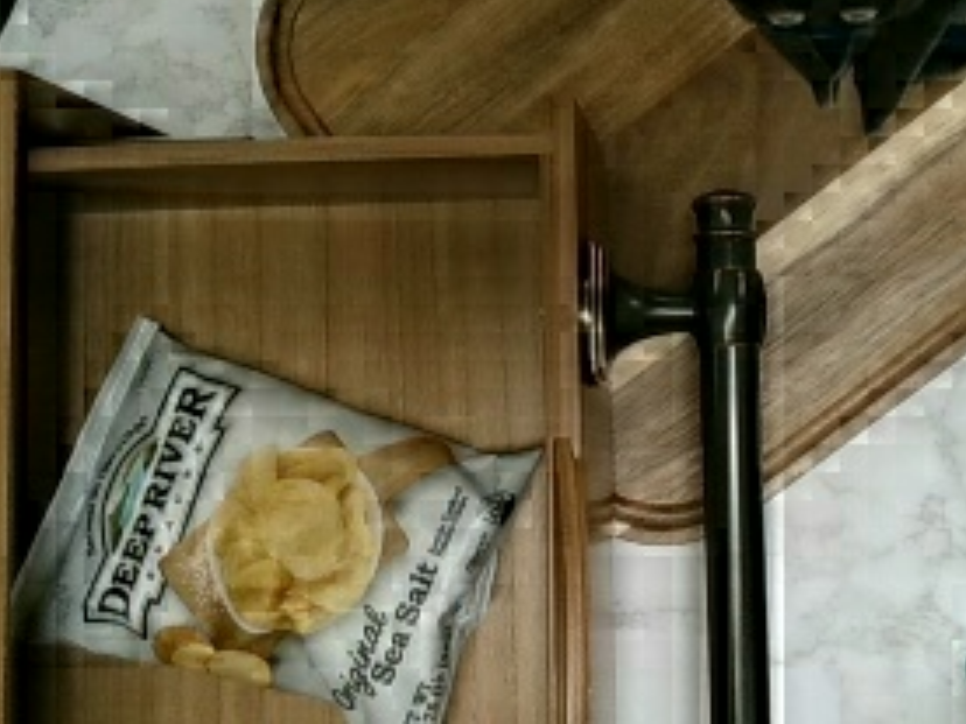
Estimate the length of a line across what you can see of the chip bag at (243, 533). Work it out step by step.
Real size ≈ 17.6 cm
Edges: (67, 474), (481, 615)
Size in pixels = √((481 − 67)² + (615 − 474)²) = 437 px
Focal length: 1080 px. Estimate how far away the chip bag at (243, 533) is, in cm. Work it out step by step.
Distance = focal length × real size / size in pixels = 1080 × 17.6 / 437 = 43.5 cm
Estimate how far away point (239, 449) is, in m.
0.413
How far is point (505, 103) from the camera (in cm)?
46.7
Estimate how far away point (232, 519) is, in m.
0.407
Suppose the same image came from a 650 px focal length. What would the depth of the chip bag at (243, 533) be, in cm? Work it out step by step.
Distance = focal length × real size / size in pixels = 650 × 17.6 / 437 = 26.2 cm
